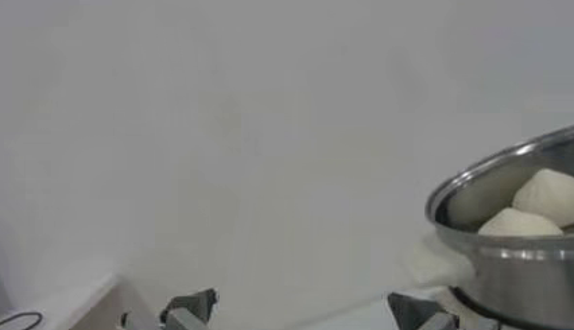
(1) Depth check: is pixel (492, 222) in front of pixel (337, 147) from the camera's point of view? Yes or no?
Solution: yes
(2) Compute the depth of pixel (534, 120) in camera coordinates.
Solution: The range from the camera to pixel (534, 120) is 68.8 cm.
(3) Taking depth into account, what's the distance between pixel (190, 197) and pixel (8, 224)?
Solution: The Euclidean distance from pixel (190, 197) to pixel (8, 224) measures 33.3 cm.
